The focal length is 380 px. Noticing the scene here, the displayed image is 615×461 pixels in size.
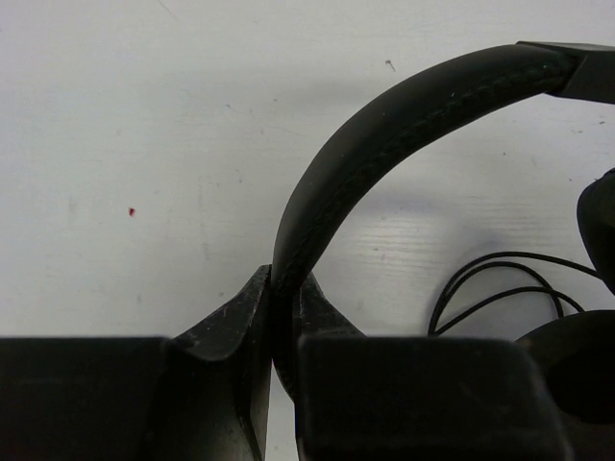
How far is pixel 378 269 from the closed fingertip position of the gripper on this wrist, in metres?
0.14

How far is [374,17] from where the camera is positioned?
0.29 m

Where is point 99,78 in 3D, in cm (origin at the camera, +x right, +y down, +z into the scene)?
(-17.1, -13.3, 31.8)

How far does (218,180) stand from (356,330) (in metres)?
0.23

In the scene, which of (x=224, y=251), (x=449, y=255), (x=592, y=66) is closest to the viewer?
(x=592, y=66)

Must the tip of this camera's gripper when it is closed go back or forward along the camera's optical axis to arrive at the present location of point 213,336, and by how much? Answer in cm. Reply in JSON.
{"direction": "back", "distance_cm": 6.9}

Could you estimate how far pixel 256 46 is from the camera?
301 millimetres

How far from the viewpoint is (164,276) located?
0.965ft

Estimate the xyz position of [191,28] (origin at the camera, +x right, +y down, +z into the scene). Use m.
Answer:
(-0.090, -0.171, 0.311)

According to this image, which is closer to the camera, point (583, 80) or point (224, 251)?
point (583, 80)

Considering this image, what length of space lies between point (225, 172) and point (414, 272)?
0.529ft

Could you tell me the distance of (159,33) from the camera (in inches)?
12.38

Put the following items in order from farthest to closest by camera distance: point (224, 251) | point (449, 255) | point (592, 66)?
point (224, 251) > point (449, 255) > point (592, 66)

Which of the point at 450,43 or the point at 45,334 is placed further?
the point at 45,334

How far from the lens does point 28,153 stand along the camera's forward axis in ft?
1.05

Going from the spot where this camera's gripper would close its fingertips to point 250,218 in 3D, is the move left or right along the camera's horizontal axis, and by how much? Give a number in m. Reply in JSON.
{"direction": "left", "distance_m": 0.033}

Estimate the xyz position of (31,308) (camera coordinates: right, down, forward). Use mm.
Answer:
(-222, 62, 308)

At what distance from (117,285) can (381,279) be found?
205 mm

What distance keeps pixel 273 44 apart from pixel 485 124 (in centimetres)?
17.4

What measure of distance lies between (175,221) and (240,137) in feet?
0.27

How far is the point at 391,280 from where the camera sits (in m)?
0.27

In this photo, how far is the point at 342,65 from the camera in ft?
0.95

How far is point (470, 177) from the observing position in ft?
0.88

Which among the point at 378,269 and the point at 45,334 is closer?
the point at 378,269

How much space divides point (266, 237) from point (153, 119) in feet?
0.45

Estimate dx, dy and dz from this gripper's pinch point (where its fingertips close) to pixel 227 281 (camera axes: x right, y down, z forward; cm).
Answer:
(-5.0, 1.9, 13.7)

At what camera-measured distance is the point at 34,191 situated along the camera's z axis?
31.7 centimetres
